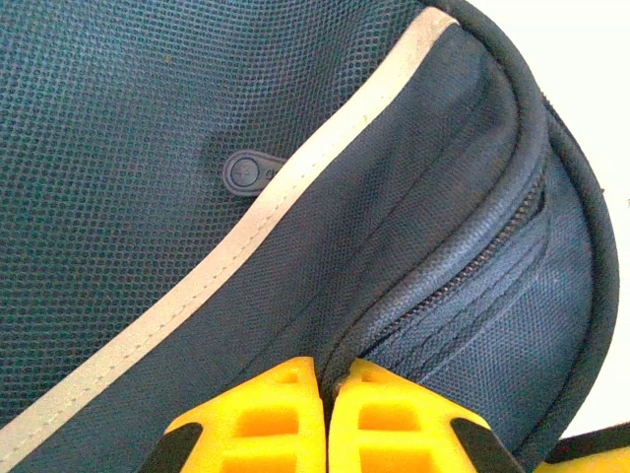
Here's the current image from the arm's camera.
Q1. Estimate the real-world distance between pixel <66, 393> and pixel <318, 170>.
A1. About 9.8 cm

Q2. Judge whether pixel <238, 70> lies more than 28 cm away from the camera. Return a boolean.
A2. False

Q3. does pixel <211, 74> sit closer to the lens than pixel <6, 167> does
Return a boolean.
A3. False

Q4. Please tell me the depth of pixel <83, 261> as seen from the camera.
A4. About 11.3 cm

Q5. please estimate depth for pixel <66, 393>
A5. About 11.0 cm

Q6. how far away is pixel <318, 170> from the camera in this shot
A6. About 11.6 cm

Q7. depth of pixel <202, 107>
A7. About 12.8 cm

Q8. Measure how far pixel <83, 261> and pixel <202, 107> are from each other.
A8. About 6.1 cm

